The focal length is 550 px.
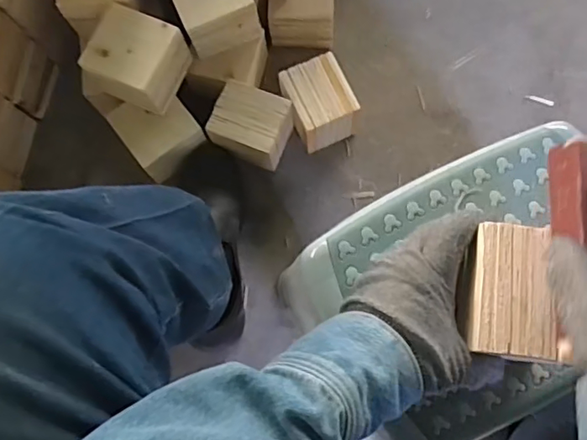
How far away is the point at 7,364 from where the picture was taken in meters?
0.28

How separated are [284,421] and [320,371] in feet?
0.13

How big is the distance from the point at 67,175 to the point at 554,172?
0.68 meters

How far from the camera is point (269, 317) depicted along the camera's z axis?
782 millimetres

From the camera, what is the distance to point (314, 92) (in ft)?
2.45

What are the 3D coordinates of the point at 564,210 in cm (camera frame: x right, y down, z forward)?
(18.8, -0.7, 37.4)

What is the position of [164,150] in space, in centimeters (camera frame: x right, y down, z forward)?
(-17.6, -9.4, 76.4)

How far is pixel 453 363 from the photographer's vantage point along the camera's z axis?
38.2cm

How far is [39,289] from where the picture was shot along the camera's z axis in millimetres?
300

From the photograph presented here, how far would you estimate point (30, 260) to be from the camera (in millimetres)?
311

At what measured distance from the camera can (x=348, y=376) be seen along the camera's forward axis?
33.9cm

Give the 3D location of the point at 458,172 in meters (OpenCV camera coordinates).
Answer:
(0.152, -0.044, 0.501)

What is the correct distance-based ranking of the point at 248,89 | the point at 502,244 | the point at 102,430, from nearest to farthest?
the point at 102,430 < the point at 502,244 < the point at 248,89

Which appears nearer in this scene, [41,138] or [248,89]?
[248,89]

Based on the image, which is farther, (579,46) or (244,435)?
(579,46)

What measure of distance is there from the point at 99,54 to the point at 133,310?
455 mm

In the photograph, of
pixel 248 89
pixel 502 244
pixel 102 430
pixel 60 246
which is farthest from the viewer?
pixel 248 89

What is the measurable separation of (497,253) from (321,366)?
6.00 inches

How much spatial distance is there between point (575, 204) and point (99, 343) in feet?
1.04

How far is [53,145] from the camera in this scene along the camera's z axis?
845 mm

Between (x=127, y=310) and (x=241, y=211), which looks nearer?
(x=127, y=310)

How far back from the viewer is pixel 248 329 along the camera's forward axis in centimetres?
77.6

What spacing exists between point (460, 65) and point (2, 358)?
2.482ft
